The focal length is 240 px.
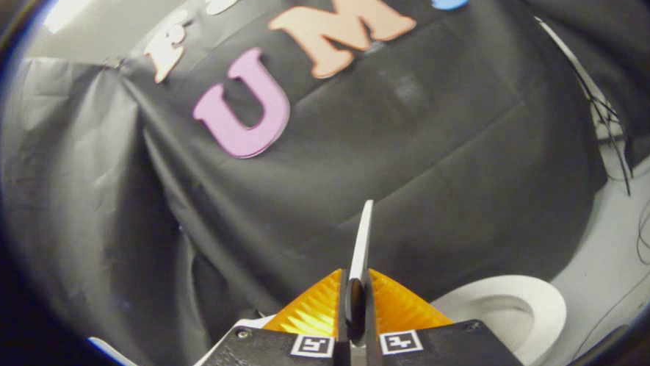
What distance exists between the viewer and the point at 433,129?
1.781ft

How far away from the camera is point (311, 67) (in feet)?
1.896

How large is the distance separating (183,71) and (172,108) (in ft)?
0.529

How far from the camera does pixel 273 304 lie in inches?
25.21

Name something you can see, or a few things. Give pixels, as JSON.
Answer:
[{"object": "pale floor", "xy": [617, 239]}, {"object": "toilet seat", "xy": [529, 306]}, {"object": "toilet lid", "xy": [363, 239]}]

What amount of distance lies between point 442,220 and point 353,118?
0.393 m

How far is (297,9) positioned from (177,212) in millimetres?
827

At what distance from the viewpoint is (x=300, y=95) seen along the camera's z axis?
1.956 feet

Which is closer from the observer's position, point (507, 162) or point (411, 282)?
point (507, 162)

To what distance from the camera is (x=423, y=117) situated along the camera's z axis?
54.4 centimetres

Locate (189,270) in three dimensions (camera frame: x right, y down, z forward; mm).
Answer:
(-377, 276, 522)

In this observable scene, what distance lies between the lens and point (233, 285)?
0.614 m

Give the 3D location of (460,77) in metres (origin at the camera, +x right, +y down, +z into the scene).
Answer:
(0.359, -0.326, 0.503)

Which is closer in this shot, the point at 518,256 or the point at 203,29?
the point at 518,256

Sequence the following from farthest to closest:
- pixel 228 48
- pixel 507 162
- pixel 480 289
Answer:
pixel 228 48, pixel 507 162, pixel 480 289

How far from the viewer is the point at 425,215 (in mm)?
582

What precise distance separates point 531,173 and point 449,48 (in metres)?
0.489

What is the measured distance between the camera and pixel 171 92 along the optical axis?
68.6 centimetres
